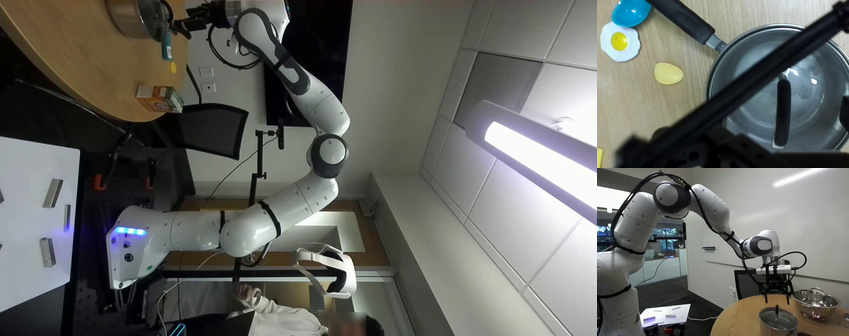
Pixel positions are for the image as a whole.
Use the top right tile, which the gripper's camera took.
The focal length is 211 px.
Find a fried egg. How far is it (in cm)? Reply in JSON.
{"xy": [619, 42], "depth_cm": 34.5}
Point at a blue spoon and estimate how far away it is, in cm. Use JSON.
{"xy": [630, 10], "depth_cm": 32.3}
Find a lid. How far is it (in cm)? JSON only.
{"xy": [805, 100], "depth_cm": 33.2}
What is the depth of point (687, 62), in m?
0.346
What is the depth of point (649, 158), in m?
0.086
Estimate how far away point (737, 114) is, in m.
0.340
